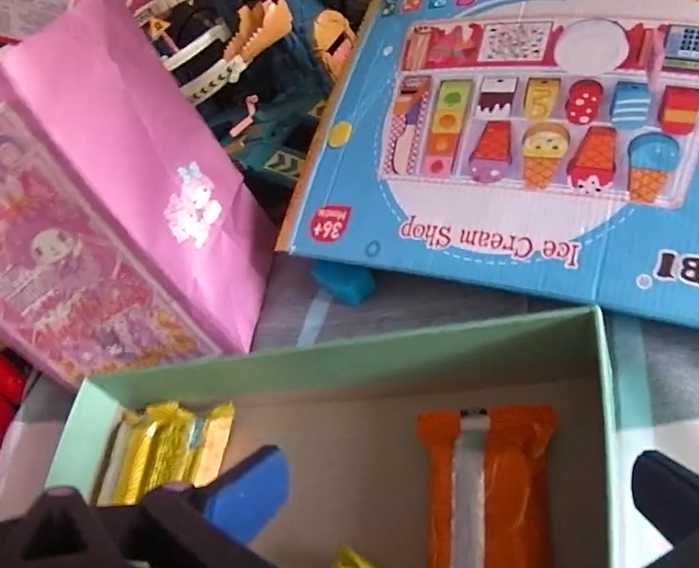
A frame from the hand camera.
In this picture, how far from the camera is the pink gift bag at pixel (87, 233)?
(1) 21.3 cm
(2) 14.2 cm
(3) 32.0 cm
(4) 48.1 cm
3
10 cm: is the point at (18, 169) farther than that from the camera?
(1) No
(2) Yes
2
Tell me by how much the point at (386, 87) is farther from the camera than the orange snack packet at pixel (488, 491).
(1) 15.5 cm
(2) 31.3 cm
1
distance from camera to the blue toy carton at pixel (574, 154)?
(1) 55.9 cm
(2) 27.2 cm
2
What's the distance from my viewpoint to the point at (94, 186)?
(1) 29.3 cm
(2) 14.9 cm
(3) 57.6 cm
1
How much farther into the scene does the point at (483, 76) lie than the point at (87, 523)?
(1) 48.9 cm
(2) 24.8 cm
2
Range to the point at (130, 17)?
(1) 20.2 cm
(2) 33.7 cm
2
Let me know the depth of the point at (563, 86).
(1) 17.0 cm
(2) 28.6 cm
2
